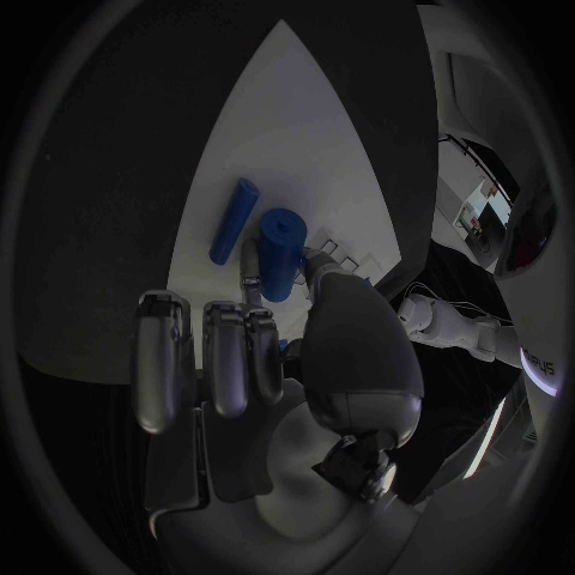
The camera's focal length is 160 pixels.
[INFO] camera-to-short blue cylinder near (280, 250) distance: 10 cm
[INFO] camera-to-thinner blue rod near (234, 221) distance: 9 cm
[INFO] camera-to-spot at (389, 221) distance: 19 cm
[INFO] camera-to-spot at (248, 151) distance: 8 cm
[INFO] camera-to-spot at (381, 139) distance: 10 cm
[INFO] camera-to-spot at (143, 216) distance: 8 cm
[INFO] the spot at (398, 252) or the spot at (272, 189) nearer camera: The spot at (272, 189)
